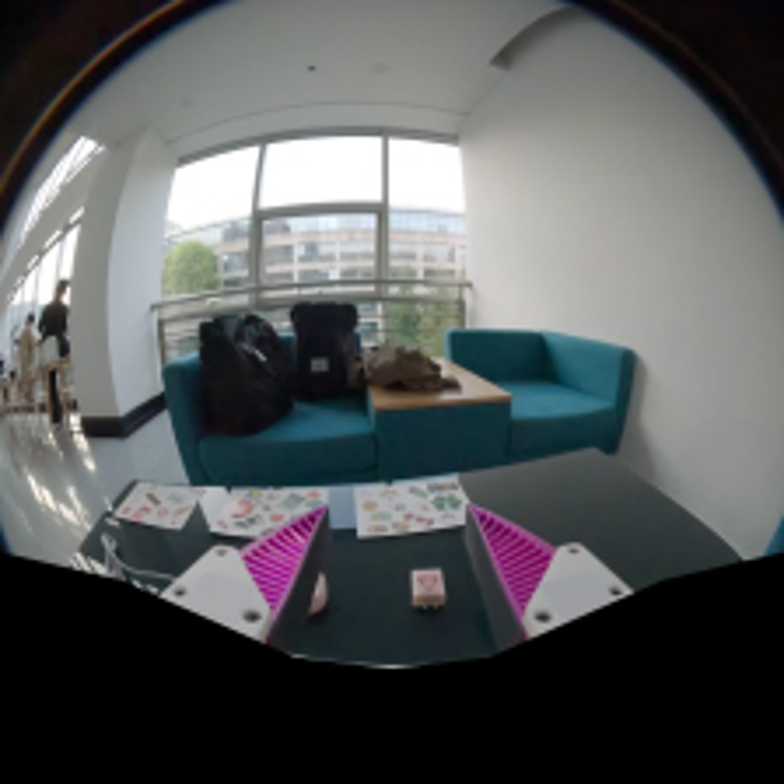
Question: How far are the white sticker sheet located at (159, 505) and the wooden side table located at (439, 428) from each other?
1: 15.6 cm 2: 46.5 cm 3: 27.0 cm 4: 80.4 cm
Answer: 4

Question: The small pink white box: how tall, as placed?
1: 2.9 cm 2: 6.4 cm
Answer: 1

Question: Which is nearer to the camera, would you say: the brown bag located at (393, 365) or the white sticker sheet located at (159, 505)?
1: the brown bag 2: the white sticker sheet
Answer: 2

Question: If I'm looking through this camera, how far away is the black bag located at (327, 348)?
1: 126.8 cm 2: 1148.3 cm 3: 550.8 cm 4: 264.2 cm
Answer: 1

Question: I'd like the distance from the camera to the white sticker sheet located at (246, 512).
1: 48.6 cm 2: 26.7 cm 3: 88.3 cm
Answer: 1

